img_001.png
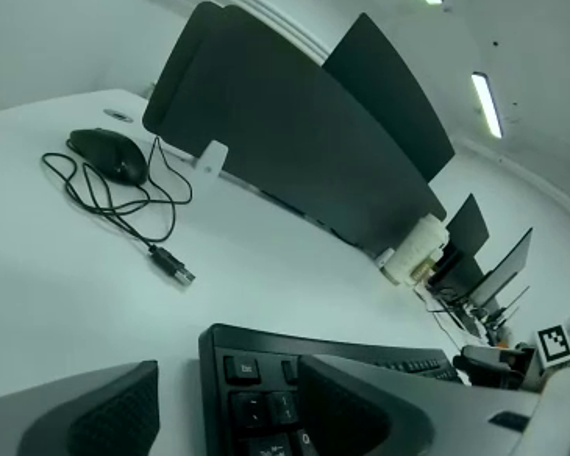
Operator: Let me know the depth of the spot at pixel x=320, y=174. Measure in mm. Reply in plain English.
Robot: It's roughly 485 mm from the lens.
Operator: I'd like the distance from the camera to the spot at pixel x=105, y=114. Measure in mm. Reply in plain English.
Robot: It's 343 mm away.
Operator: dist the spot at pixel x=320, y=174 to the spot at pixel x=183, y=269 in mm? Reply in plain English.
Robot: Looks like 386 mm.
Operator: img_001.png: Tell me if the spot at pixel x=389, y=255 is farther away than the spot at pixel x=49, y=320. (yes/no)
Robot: Yes.
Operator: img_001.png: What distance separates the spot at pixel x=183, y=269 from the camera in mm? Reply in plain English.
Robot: Close to 154 mm.
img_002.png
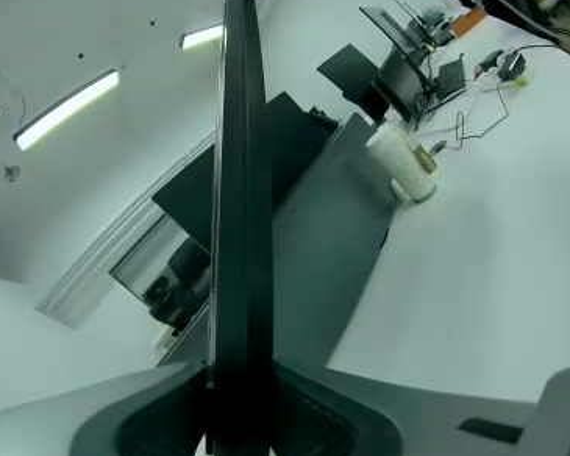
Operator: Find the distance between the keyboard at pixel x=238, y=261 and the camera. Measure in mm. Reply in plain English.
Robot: That's 92 mm.
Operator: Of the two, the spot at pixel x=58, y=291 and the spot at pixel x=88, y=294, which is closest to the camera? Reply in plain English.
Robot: The spot at pixel x=58, y=291 is closer.
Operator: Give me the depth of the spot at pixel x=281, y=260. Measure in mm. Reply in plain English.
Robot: Looks like 405 mm.
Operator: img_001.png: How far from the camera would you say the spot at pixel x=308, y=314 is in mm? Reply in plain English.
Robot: Depth: 231 mm.
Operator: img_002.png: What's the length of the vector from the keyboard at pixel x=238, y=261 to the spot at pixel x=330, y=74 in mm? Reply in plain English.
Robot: Approximately 1163 mm.
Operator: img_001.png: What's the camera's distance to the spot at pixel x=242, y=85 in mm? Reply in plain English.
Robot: About 340 mm.
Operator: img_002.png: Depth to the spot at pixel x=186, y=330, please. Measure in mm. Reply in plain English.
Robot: Estimated at 300 mm.
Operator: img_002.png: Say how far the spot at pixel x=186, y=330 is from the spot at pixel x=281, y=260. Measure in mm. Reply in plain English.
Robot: About 193 mm.
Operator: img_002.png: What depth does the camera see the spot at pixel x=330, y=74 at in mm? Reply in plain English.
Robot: Maybe 992 mm.
